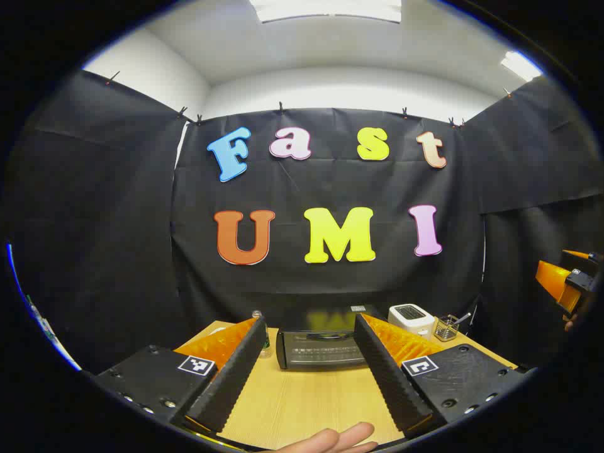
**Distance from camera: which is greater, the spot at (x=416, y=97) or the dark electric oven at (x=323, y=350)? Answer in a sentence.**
Measured from the camera, the farther of the spot at (x=416, y=97) and the dark electric oven at (x=323, y=350) is the spot at (x=416, y=97).

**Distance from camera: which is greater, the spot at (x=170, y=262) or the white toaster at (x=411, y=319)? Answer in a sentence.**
Measured from the camera, the farther of the spot at (x=170, y=262) and the white toaster at (x=411, y=319) is the spot at (x=170, y=262).

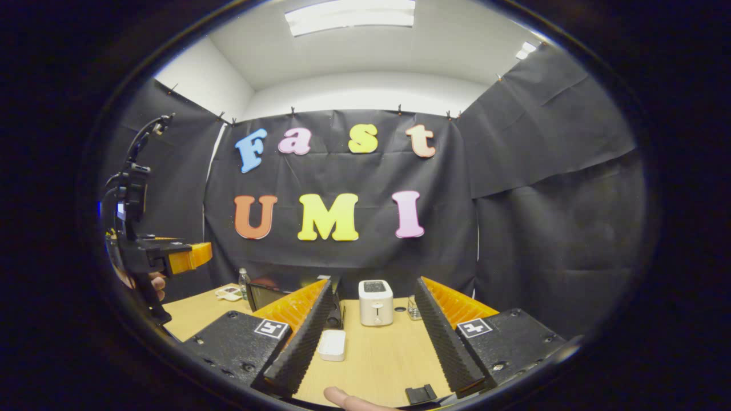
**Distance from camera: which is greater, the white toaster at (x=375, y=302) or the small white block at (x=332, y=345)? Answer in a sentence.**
Measured from the camera, the farther of the white toaster at (x=375, y=302) and the small white block at (x=332, y=345) is the white toaster.

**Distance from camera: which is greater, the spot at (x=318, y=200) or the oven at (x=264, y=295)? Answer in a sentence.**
Measured from the camera, the farther of the spot at (x=318, y=200) and the oven at (x=264, y=295) is the spot at (x=318, y=200).

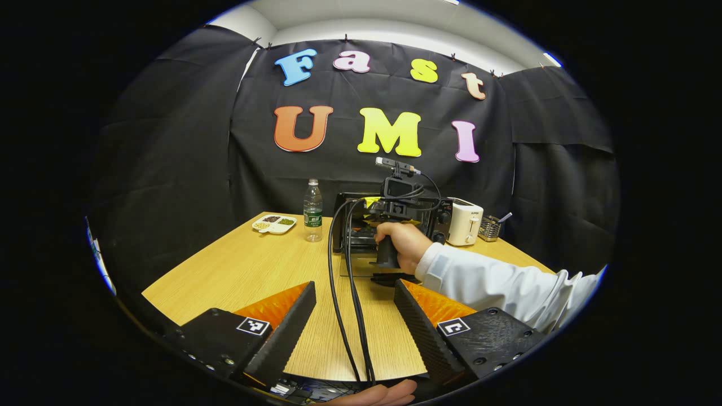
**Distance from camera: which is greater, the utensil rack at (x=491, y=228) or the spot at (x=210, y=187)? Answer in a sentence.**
Measured from the camera, the farther of the utensil rack at (x=491, y=228) and the spot at (x=210, y=187) is the spot at (x=210, y=187).

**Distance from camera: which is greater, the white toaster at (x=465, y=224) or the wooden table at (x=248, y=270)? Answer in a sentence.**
Measured from the camera, the farther of the white toaster at (x=465, y=224) and the wooden table at (x=248, y=270) is the white toaster.

